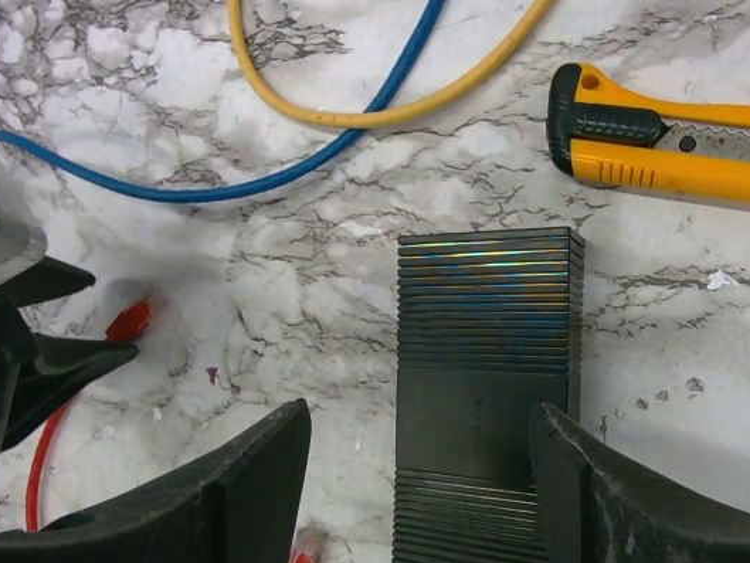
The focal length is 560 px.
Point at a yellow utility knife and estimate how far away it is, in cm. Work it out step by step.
Pixel: (613, 135)
Opposite edges: (710, 196), (729, 105)
Span in pixels = sqrt((729 - 710)^2 + (196 - 105)^2) = 93 px
True span ≈ 2.9 cm
Distance = focal length * true span / span in pixels = 560 * 2.9 / 93 = 17.5 cm
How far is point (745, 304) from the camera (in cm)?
19.0
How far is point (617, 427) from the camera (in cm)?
20.6
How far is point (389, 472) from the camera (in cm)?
24.4
